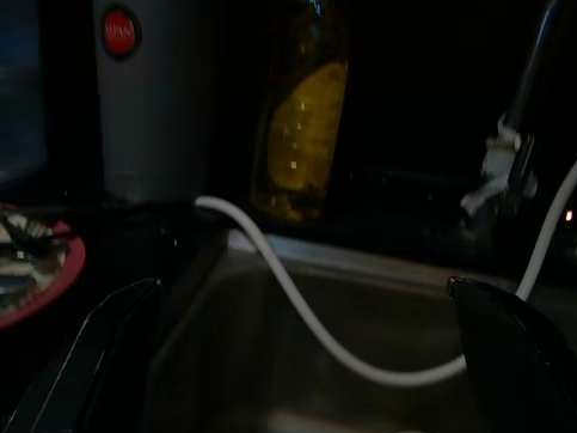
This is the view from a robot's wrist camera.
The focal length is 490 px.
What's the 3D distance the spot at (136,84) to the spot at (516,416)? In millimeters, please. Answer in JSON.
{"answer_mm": 438}
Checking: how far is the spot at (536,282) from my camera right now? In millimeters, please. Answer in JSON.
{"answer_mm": 489}
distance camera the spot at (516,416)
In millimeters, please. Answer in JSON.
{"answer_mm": 83}
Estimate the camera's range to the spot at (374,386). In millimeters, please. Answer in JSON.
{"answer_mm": 504}
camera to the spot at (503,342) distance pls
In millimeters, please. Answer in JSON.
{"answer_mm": 89}
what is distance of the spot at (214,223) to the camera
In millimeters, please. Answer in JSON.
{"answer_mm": 483}
